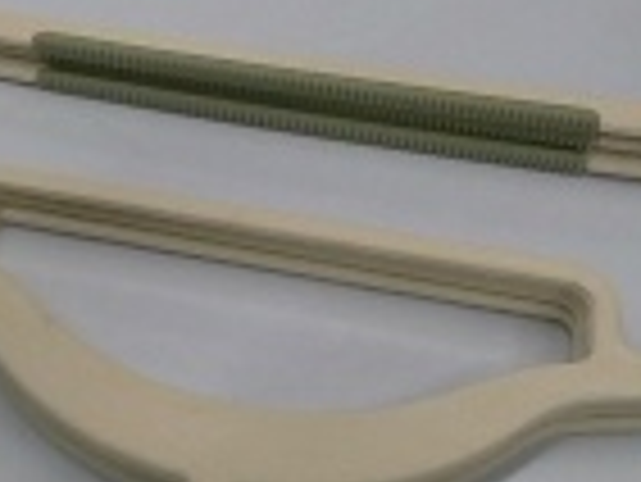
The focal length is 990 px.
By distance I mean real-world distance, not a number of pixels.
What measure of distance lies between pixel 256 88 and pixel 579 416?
0.391ft

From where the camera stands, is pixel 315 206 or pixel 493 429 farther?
pixel 315 206

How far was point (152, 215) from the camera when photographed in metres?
0.239

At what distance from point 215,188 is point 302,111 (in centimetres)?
3.5

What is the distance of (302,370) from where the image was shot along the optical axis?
220mm

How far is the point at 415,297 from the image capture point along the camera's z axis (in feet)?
0.775

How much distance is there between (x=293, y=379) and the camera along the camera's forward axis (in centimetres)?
21.8

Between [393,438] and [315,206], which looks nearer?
[393,438]

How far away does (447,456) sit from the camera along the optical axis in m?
0.204

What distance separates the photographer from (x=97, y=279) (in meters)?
0.230

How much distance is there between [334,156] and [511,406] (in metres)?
0.086

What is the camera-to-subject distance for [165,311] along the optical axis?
0.226 m

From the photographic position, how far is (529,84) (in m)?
0.289

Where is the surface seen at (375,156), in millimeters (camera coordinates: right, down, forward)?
(13, -22, 266)

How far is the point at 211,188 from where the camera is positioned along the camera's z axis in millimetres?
252

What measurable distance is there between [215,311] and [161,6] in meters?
0.112

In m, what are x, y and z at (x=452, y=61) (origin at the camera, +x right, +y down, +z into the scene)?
(0.037, -0.051, 0.292)

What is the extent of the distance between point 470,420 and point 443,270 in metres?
0.042

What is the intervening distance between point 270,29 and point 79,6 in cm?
5.7

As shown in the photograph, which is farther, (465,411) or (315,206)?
(315,206)

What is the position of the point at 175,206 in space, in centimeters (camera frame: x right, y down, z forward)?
(-3.6, -0.8, 24.0)
